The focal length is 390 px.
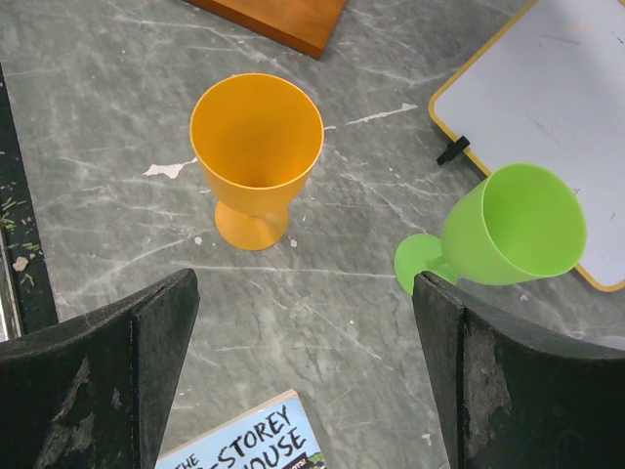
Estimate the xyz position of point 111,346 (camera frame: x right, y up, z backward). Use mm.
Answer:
(-46, -25, -84)

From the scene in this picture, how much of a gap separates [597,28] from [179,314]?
19.23 inches

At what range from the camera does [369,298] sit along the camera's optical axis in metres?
0.39

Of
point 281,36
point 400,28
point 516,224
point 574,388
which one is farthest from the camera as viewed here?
point 400,28

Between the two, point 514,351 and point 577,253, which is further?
point 577,253

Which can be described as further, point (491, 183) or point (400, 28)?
point (400, 28)

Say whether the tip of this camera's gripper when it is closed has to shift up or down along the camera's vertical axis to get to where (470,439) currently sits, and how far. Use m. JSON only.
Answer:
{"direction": "down", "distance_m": 0.036}

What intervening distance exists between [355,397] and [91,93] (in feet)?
1.34

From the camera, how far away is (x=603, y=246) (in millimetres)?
417

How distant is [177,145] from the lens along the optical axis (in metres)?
0.40

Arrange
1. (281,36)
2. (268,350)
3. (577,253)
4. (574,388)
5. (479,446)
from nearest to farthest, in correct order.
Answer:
(574,388) < (479,446) < (577,253) < (268,350) < (281,36)

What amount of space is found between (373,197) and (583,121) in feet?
0.78

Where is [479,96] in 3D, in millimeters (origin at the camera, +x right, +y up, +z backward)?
(179, 151, -427)

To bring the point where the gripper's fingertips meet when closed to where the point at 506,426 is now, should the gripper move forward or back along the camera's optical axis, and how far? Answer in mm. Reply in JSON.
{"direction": "back", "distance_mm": 70}

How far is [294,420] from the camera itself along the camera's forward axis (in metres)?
0.32

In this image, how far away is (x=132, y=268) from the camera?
1.175 ft

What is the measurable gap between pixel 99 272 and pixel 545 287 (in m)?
0.47

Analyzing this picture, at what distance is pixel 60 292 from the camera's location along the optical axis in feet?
1.12

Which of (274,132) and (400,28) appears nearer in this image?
(274,132)

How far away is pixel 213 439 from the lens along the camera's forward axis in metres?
0.31

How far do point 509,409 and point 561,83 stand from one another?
440mm

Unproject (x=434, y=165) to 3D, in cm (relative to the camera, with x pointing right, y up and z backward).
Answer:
(13.6, 7.8, -45.6)

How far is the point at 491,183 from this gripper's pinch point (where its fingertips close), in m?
0.19

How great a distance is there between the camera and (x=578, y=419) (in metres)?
0.06

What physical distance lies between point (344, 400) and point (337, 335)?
0.195 ft

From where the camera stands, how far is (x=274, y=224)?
39.2 centimetres

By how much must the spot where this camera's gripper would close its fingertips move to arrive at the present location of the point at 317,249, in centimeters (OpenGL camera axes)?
(0.1, -0.2, -24.9)
